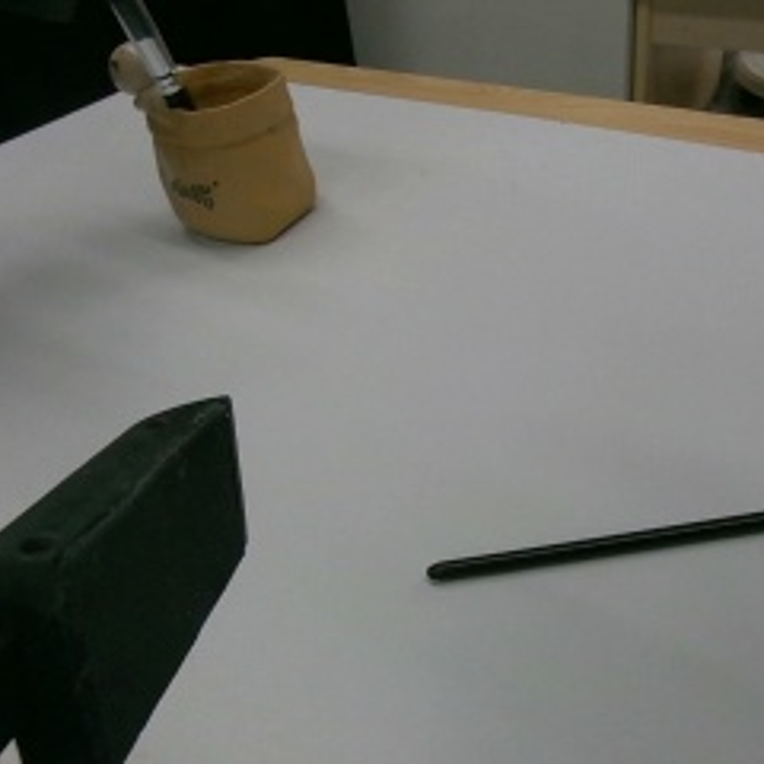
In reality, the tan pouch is 0.077 m wide.
